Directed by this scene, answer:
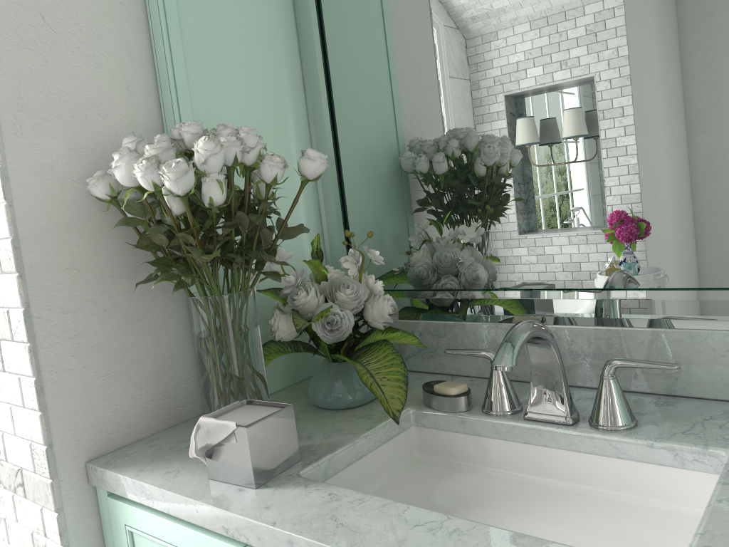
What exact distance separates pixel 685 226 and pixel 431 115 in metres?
0.61

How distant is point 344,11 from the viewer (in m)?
1.61

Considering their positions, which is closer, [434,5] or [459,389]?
[459,389]

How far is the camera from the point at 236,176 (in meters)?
1.52

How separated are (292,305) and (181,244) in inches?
13.2

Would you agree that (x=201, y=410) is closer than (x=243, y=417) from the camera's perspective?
No

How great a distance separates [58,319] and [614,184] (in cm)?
113

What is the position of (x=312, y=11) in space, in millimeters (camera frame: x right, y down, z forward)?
(-136, -618, 1657)

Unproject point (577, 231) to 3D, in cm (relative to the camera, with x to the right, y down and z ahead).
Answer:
(44, -3, 131)

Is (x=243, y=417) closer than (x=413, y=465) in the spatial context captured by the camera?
Yes

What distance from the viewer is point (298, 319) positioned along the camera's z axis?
1.29m

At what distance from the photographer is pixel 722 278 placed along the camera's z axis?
3.80 ft

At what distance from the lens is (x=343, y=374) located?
1.39 meters

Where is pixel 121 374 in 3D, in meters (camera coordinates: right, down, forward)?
(-0.51, 0.27, 1.33)

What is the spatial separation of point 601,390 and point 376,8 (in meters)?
1.02

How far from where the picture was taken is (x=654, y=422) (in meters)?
1.12

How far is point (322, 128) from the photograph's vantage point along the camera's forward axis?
1.69 metres

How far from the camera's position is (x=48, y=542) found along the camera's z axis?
1254mm

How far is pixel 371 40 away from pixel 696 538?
4.09 feet

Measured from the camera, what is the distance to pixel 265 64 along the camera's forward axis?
1607 millimetres

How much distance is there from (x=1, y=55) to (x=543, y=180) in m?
1.09

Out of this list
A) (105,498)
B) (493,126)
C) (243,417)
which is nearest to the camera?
(243,417)

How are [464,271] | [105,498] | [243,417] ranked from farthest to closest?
[464,271]
[105,498]
[243,417]
